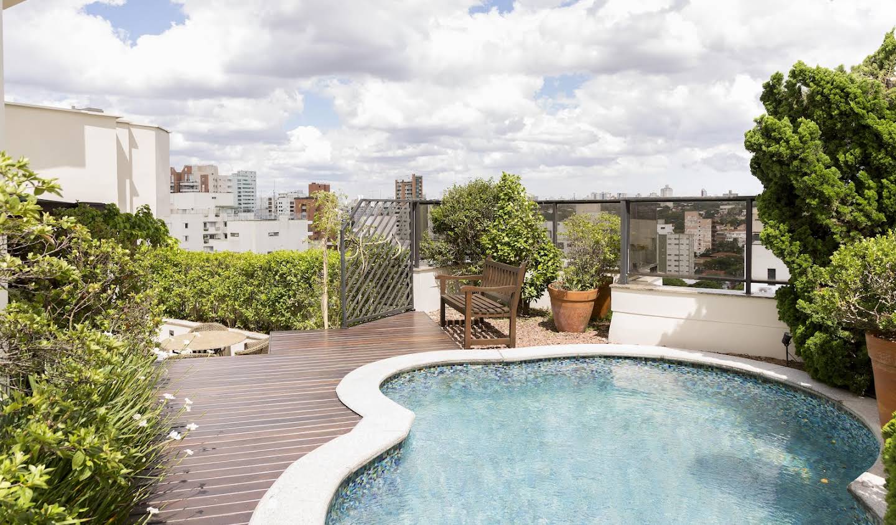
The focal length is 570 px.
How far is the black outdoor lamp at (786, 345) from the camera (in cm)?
619.1
